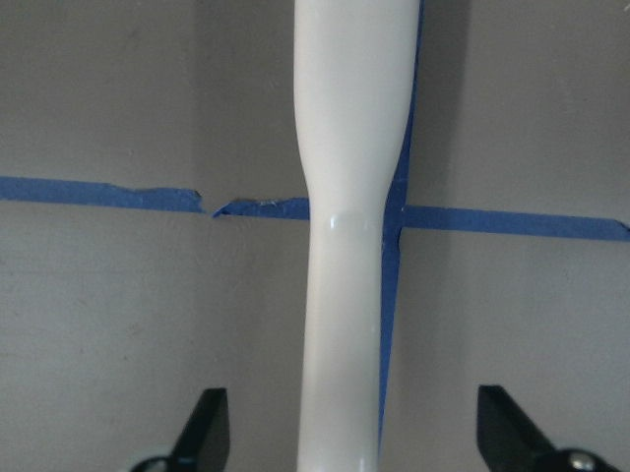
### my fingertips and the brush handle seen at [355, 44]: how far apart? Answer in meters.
Looks like 0.118 m.

